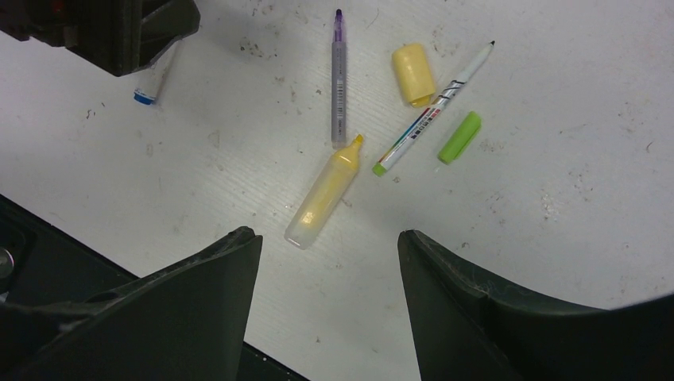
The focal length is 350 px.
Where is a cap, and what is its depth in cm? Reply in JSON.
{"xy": [469, 128], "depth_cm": 26.2}
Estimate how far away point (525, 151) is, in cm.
26.9
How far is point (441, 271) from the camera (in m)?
0.093
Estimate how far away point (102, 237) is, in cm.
30.9
